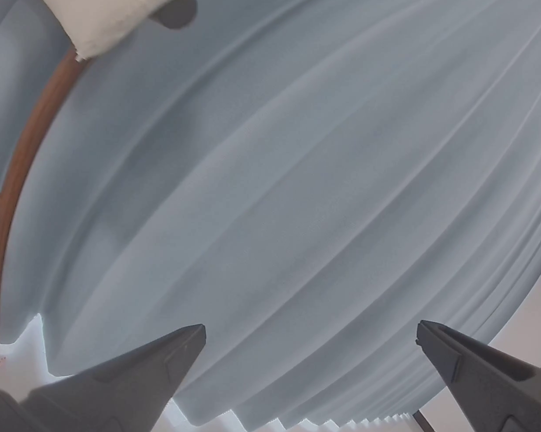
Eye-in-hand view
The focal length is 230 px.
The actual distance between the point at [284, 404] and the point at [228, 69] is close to 0.767 m.
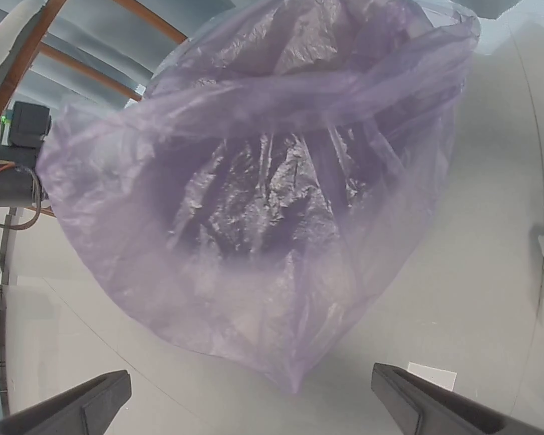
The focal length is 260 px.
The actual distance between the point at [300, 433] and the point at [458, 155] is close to 0.438 m.
